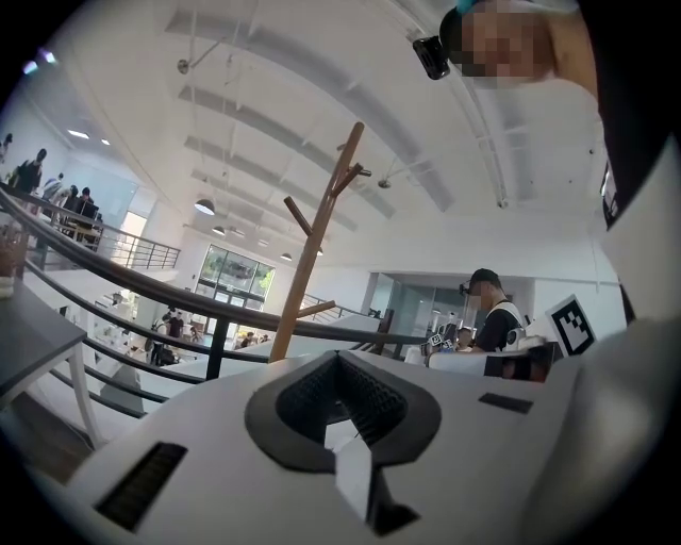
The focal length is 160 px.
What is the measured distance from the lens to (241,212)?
5.106m

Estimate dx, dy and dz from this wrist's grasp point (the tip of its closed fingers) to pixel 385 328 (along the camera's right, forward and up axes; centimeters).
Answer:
(108.8, 334.7, -120.0)

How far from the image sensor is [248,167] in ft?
11.039

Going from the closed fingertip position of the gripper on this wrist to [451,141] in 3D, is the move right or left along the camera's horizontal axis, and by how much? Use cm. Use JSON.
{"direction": "right", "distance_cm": 165.8}

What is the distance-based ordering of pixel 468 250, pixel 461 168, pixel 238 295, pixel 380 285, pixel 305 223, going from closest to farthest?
pixel 305 223 → pixel 461 168 → pixel 468 250 → pixel 380 285 → pixel 238 295

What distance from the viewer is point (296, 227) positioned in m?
5.630

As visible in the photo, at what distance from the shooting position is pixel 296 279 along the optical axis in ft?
1.048

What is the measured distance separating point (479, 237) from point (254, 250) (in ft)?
23.454

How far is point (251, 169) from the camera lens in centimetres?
341.8

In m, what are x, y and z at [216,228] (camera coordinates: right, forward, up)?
(-4.467, 5.005, 1.669)

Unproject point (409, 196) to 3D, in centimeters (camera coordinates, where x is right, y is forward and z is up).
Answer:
(154.8, 310.8, 166.7)

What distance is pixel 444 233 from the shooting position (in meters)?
3.166

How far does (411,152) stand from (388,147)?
426 mm

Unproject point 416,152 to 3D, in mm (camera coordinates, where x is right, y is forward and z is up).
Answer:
(1286, 2092, 1965)

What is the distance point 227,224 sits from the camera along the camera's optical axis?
5287 mm

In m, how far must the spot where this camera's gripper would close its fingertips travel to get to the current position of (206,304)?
0.731

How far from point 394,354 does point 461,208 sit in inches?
130.57

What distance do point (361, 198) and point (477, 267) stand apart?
2997 mm

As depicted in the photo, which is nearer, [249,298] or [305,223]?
[305,223]

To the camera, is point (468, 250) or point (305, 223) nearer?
point (305, 223)

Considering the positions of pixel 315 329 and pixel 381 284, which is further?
pixel 381 284

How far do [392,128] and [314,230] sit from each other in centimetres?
269.5

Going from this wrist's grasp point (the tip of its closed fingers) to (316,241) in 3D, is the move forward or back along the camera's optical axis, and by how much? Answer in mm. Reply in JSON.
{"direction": "forward", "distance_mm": 222}

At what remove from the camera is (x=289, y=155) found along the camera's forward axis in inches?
117.43

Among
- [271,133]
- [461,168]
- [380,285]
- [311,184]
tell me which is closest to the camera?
[461,168]

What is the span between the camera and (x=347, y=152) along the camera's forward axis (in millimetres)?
376

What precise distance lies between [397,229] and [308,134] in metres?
3.077
